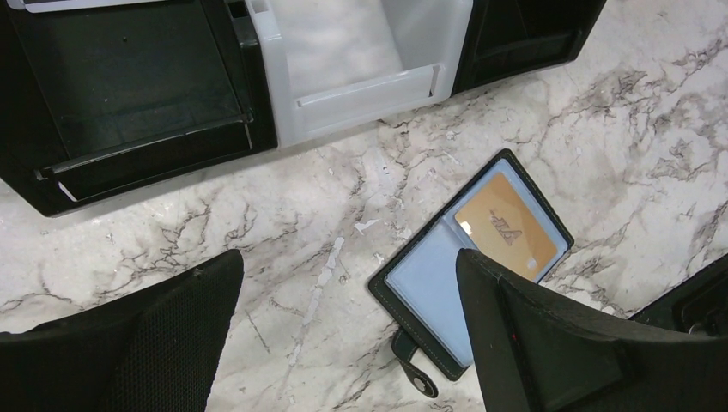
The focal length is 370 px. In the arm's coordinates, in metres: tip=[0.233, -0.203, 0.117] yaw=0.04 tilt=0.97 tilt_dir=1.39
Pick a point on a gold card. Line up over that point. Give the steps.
Gold card: at (496, 219)
Spot straight below the gripper: (306, 247)
Gap right in the picture ≈ 0.145 m
Gap up in the picture ≈ 0.019 m
Picture right, in the arm's axes = (cos(yaw), sin(yaw)) = (cos(0.04), sin(0.04)) = (0.999, 0.040)
Picture up, in the arm's axes = (-sin(yaw), cos(yaw)) = (-0.040, 0.999)
Move = gap right * picture right + gap up * picture up = 0.145 * (0.999, 0.040) + 0.019 * (-0.040, 0.999) = (0.144, 0.025) m
New position = tip + move = (0.233, -0.203) + (0.144, 0.025) = (0.377, -0.178) m
Distance to move = sqrt(0.144^2 + 0.025^2) = 0.146 m
Lined up before moving (within 0.02 m)? 0.146 >= 0.02, so no
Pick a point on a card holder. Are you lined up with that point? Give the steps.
Card holder: at (413, 338)
Spot straight below the gripper: (306, 247)
Gap right in the picture ≈ 0.076 m
Gap up in the picture ≈ -0.067 m
Picture right, in the arm's axes = (cos(yaw), sin(yaw)) = (cos(0.04), sin(0.04)) = (0.999, 0.040)
Picture up, in the arm's axes = (-sin(yaw), cos(yaw)) = (-0.040, 0.999)
Move = gap right * picture right + gap up * picture up = 0.076 * (0.999, 0.040) + (-0.067) * (-0.040, 0.999) = (0.079, -0.064) m
New position = tip + move = (0.233, -0.203) + (0.079, -0.064) = (0.312, -0.267) m
Distance to move = sqrt(0.079^2 + (-0.064)^2) = 0.102 m
Lined up (within 0.02 m)? 0.102 >= 0.02, so no
